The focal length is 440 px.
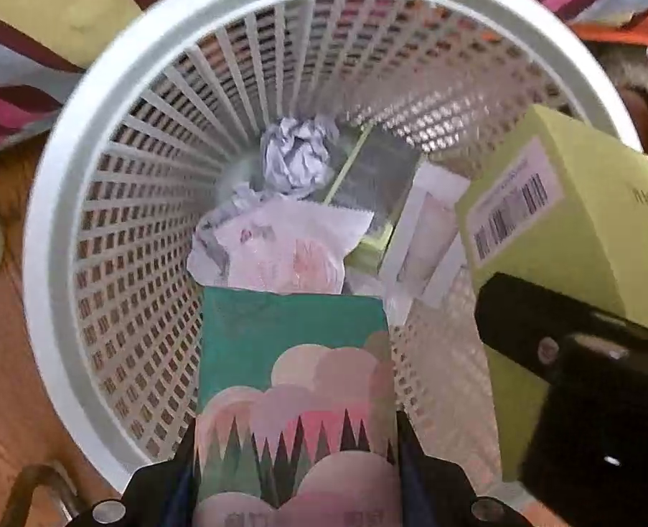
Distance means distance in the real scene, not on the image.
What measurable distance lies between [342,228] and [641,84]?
0.310 metres

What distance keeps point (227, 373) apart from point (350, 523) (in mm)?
41

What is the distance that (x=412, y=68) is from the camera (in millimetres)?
197

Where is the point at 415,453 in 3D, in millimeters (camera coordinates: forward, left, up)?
(87, -20, -40)

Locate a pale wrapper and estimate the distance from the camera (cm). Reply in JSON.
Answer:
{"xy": [277, 253], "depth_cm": 23.9}

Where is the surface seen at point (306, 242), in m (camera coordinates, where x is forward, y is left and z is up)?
(0.244, 0.009, 0.012)

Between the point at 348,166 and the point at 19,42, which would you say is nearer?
the point at 19,42

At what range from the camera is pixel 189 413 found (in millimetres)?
195

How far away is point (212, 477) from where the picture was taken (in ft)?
0.257

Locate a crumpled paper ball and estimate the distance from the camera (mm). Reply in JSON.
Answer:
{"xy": [298, 151], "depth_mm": 290}

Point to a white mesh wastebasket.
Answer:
(68, 258)

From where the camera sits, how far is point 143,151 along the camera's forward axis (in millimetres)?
160

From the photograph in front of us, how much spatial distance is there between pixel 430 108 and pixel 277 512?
0.713 ft

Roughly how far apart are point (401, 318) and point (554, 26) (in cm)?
23.7

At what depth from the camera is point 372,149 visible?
0.927 feet

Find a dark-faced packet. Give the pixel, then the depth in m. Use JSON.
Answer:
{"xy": [370, 172], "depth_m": 0.278}

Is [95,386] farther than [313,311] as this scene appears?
Yes

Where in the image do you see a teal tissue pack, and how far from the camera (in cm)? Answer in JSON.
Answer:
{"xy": [293, 403], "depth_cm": 9.0}

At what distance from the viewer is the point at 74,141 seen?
0.372ft

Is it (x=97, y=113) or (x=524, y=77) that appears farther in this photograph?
(x=524, y=77)

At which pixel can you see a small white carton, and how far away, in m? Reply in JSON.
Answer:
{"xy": [423, 238], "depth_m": 0.257}

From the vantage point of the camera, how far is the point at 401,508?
0.083 metres

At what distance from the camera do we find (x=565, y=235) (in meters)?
0.087
